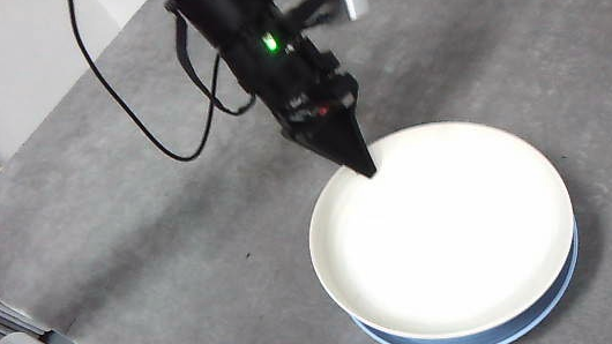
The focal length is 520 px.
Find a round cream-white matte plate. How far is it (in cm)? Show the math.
Position in the image: (441, 246)
Endpoints: (310, 230), (572, 230)
Size in pixels = 572 - 310 = 262 px
Real size: about 20.7 cm
Depth = focal length * real size / size in pixels = 520 * 20.7 / 262 = 41.1 cm
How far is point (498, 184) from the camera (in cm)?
43.1
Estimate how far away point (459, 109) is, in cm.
52.9
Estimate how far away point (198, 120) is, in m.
0.656
